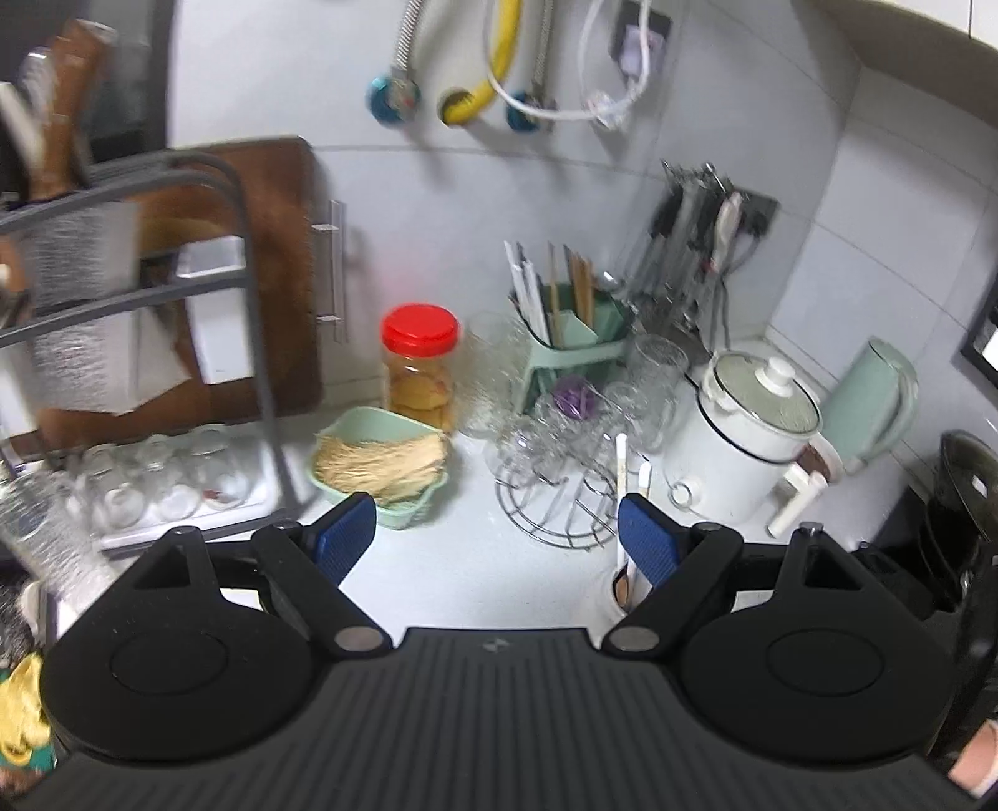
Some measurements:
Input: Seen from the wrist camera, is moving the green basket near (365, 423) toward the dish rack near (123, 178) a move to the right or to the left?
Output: left
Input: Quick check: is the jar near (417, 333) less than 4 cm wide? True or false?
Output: false
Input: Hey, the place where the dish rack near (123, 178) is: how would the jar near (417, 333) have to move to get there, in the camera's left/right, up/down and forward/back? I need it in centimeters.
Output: left by 17.5 cm, then up by 8.4 cm, then back by 29.9 cm
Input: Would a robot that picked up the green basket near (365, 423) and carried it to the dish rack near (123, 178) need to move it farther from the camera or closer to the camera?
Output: closer
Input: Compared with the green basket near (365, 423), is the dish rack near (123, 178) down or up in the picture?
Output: up
